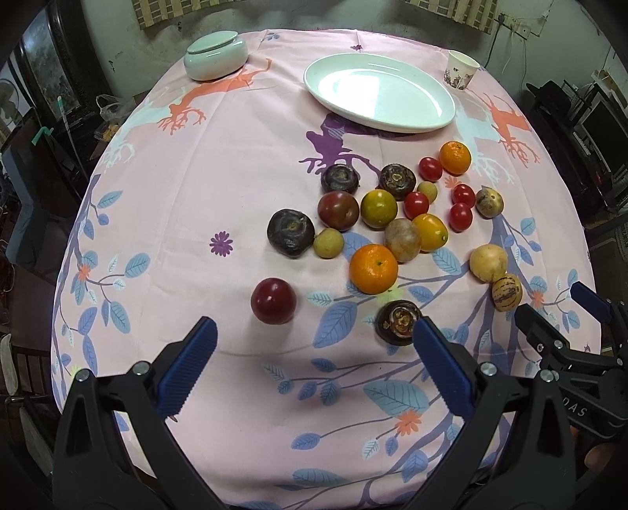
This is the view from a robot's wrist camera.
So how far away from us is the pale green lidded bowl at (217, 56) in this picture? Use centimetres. Approx. 32.4 cm.
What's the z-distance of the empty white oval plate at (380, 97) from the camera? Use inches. Approx. 13.2 in.
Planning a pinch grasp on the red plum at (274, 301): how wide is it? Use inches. Approx. 1.5 in.
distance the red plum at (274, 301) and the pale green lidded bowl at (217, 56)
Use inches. Approx. 18.2 in.
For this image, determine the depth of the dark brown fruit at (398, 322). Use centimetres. Approx. 19.6 cm.
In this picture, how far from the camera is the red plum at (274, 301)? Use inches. Approx. 7.4 in.
